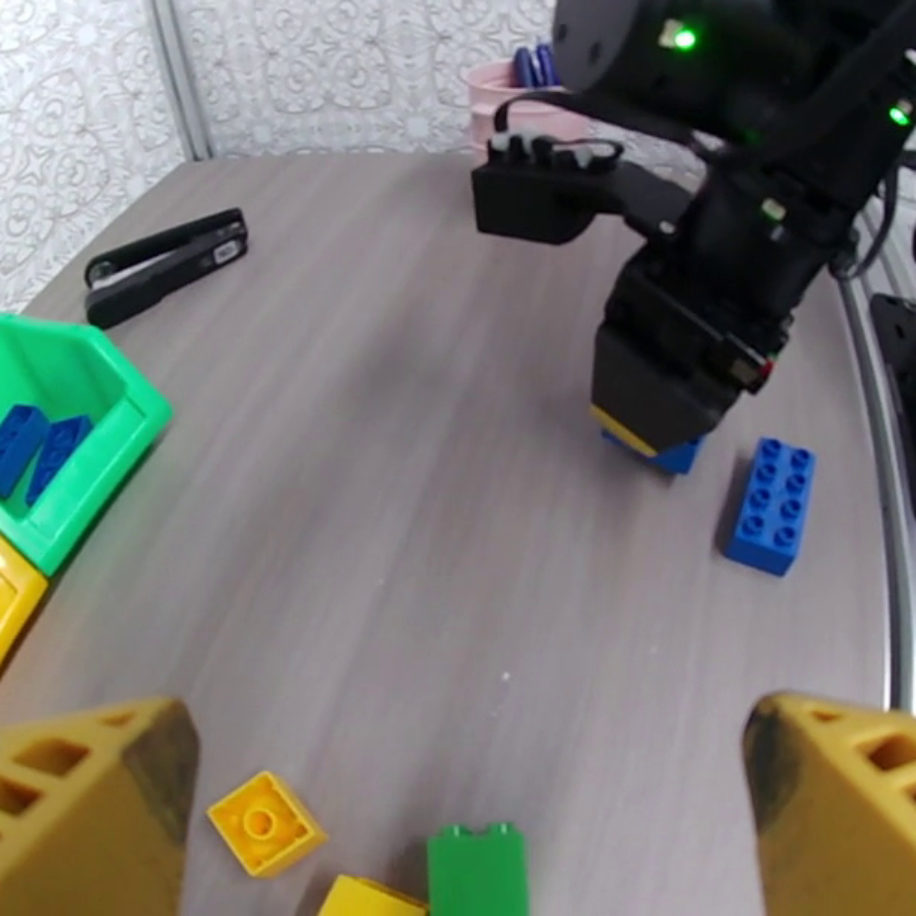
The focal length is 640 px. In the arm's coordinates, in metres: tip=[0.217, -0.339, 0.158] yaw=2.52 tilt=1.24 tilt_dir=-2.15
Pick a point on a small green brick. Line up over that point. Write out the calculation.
Small green brick: at (475, 870)
Spot straight below the gripper: (499, 832)
Gap right in the picture ≈ -0.009 m
Gap up in the picture ≈ -0.014 m
Picture right, in the arm's axes = (cos(yaw), sin(yaw)) = (cos(2.52), sin(2.52)) = (-0.813, 0.582)
Picture up, in the arm's axes = (-sin(yaw), cos(yaw)) = (-0.582, -0.813)
Move = gap right * picture right + gap up * picture up = -0.009 * (-0.813, 0.582) + (-0.014) * (-0.582, -0.813) = (0.015, 0.006) m
New position = tip + move = (0.217, -0.339) + (0.015, 0.006) = (0.232, -0.333) m
Distance to move = sqrt(0.015^2 + 0.006^2) = 0.016 m
Already lined up (within 0.02 m)? 0.016 < 0.02, so yes
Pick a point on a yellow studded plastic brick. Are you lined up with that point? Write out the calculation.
Yellow studded plastic brick: at (262, 818)
Spot straight below the gripper: (499, 832)
Gap right in the picture ≈ -0.088 m
Gap up in the picture ≈ 0.003 m
Picture right, in the arm's axes = (cos(yaw), sin(yaw)) = (cos(2.52), sin(2.52)) = (-0.813, 0.582)
Picture up, in the arm's axes = (-sin(yaw), cos(yaw)) = (-0.582, -0.813)
Move = gap right * picture right + gap up * picture up = -0.088 * (-0.813, 0.582) + 0.003 * (-0.582, -0.813) = (0.070, -0.054) m
New position = tip + move = (0.217, -0.339) + (0.070, -0.054) = (0.287, -0.393) m
Distance to move = sqrt(0.070^2 + (-0.054)^2) = 0.088 m
Lined up (within 0.02 m)? 0.088 >= 0.02, so no
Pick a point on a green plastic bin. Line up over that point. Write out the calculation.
Green plastic bin: at (65, 369)
Spot straight below the gripper: (499, 832)
Gap right in the picture ≈ -0.258 m
Gap up in the picture ≈ 0.233 m
Picture right, in the arm's axes = (cos(yaw), sin(yaw)) = (cos(2.52), sin(2.52)) = (-0.813, 0.582)
Picture up, in the arm's axes = (-sin(yaw), cos(yaw)) = (-0.582, -0.813)
Move = gap right * picture right + gap up * picture up = -0.258 * (-0.813, 0.582) + 0.233 * (-0.582, -0.813) = (0.074, -0.340) m
New position = tip + move = (0.217, -0.339) + (0.074, -0.340) = (0.291, -0.679) m
Distance to move = sqrt(0.074^2 + (-0.340)^2) = 0.348 m
Already lined up (within 0.02 m)? 0.348 >= 0.02, so no
